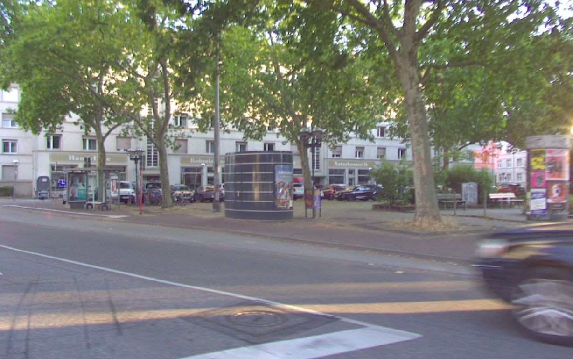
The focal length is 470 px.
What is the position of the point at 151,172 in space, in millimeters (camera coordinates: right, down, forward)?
(-15296, -742, 52075)

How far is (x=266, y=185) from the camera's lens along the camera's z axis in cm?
1820

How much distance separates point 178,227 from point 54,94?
1891 centimetres

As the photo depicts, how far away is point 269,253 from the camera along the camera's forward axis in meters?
11.8

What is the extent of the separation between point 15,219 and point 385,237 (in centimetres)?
1964

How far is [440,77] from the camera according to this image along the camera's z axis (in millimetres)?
21156

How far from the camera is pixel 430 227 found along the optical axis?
15.3 m

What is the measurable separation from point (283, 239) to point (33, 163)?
135 ft

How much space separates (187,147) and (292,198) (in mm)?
37346

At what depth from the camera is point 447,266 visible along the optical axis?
9.81 meters

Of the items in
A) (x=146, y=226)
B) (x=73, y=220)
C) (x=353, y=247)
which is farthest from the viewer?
(x=73, y=220)

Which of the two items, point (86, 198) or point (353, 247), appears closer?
point (353, 247)

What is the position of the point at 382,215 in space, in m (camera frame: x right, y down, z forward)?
(4.51, 1.63, 22.28)

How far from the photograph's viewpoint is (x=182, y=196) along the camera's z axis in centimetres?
3370

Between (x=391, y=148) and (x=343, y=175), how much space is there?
907cm

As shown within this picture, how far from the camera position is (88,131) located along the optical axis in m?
39.8

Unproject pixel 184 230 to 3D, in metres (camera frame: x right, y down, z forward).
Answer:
(-4.06, 1.97, 18.26)

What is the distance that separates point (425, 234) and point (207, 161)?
4316cm

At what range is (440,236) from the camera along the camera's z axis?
45.1 ft

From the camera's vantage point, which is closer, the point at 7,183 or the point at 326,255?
the point at 326,255

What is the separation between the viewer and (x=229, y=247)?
12875 mm

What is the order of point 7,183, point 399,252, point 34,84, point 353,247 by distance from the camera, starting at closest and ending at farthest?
point 399,252
point 353,247
point 34,84
point 7,183
